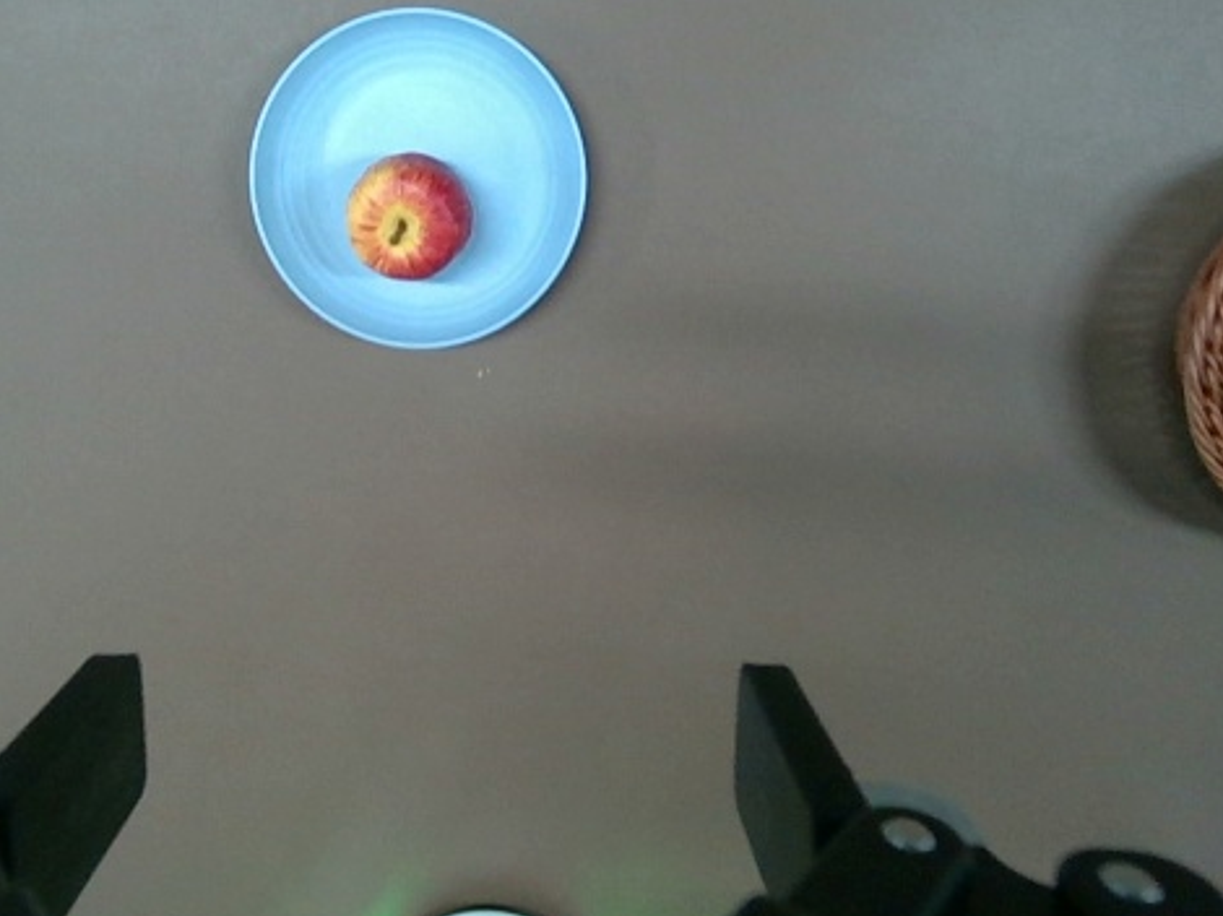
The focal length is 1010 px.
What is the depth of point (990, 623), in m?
0.664
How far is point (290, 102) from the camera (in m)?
0.600
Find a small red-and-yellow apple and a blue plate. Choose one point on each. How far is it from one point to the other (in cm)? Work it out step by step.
Small red-and-yellow apple: pixel (407, 206), depth ~ 56.2 cm
Blue plate: pixel (402, 81), depth ~ 60.4 cm
Offset across the image ~ 8.1 cm
Depth offset = 60.4 - 56.2 = 4.2 cm
Total distance = sqrt(offset across the image**2 + depth offset**2) = sqrt(8.1**2 + 4.2**2) = 9.1 cm
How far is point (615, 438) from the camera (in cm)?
64.8
